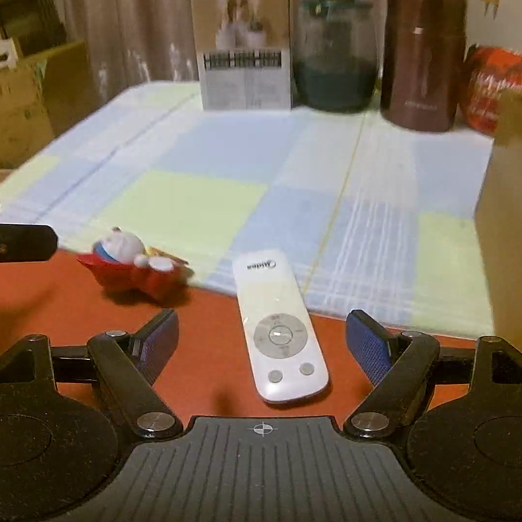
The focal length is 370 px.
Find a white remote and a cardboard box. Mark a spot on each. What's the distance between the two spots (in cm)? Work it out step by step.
White remote: pixel (286, 359), depth ≈ 19.7 cm
Cardboard box: pixel (25, 105), depth ≈ 92.4 cm
Difference across the image ≈ 88.2 cm
Depth difference = 92.4 - 19.7 = 72.7 cm
Total distance = √(difference across the image² + depth difference²) = √(88.2² + 72.7²) = 114.3 cm
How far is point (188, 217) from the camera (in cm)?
32.7
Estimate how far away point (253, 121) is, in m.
0.48
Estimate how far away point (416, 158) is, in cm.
38.9
